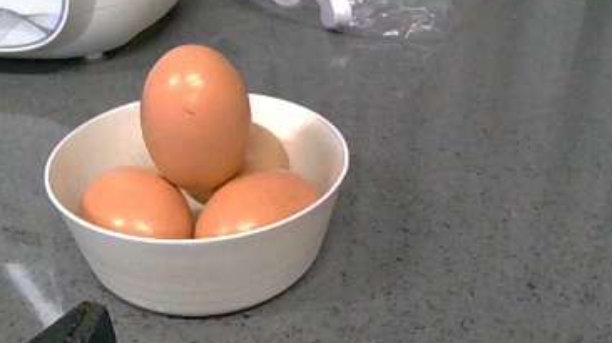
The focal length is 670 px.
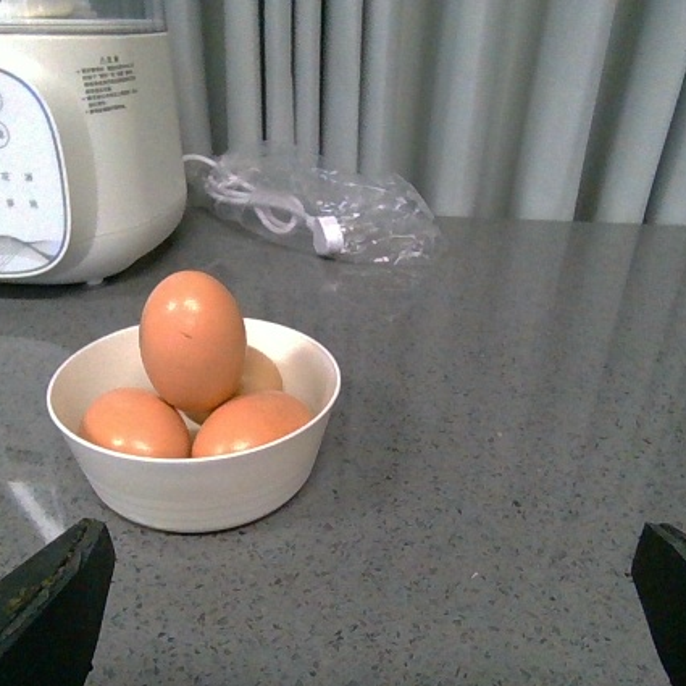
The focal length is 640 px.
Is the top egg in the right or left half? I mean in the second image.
Left.

